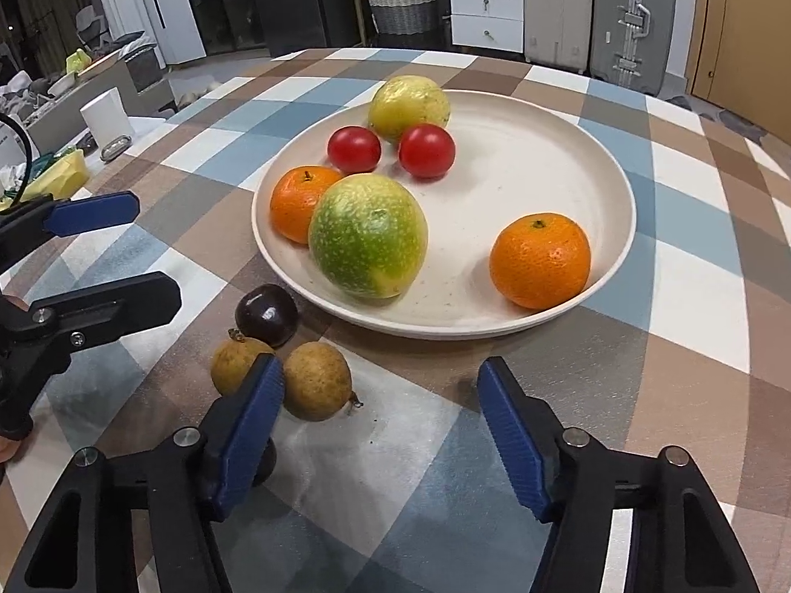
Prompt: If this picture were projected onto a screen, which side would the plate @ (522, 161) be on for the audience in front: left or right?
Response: Right.

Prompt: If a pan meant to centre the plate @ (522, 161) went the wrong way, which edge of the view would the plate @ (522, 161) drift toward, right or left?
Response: Right.

